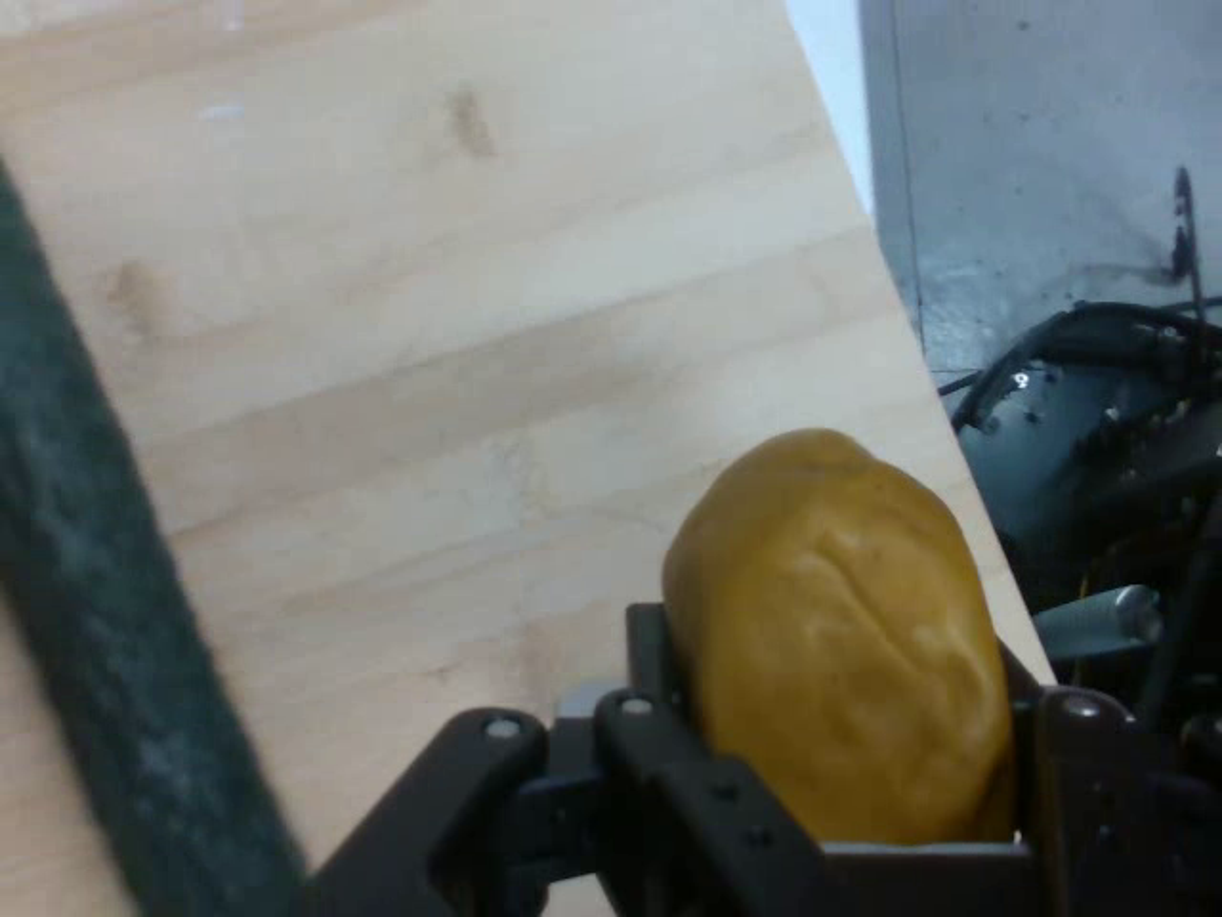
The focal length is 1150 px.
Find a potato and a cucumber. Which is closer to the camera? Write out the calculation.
Potato: pixel (839, 631), depth ≈ 14.0 cm
Cucumber: pixel (105, 631), depth ≈ 24.4 cm
Depths: 14.0 < 24.4
Closer to the camera: potato
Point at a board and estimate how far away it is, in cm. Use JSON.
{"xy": [478, 383], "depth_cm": 28.7}
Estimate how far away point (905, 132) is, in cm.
98.6
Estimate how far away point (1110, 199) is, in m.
0.98
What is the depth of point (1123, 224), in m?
0.98
